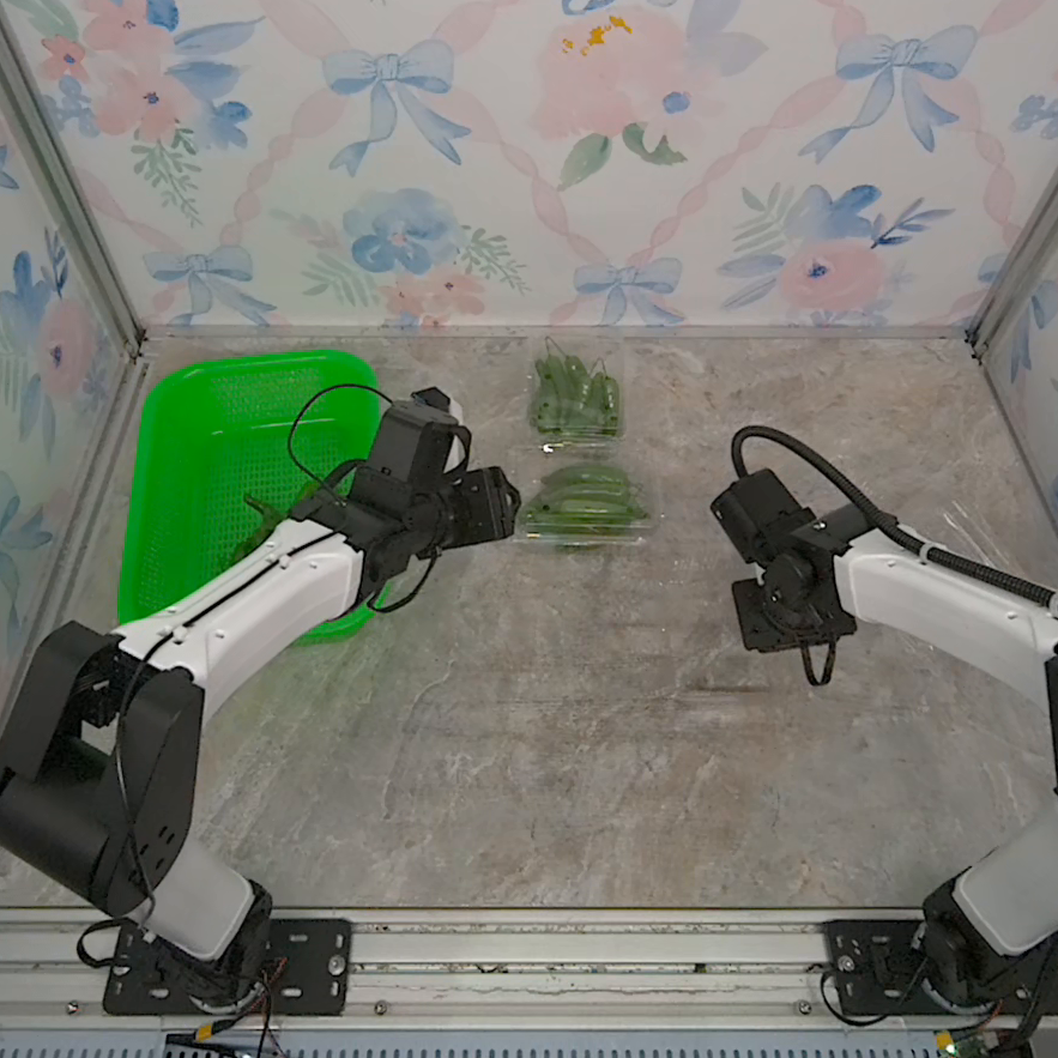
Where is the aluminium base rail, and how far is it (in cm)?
(509, 987), 75.0 cm
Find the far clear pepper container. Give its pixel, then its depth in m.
(576, 405), 1.112 m
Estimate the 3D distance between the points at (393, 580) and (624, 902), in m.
0.417
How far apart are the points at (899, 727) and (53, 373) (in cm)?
103.1
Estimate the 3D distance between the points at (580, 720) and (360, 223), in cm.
65.4
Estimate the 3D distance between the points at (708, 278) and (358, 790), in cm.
77.2
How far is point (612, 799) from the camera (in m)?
0.848
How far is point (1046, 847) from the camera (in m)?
0.558
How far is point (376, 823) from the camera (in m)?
0.834
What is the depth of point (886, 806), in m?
0.846
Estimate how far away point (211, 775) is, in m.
0.865
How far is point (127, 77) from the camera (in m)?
0.978
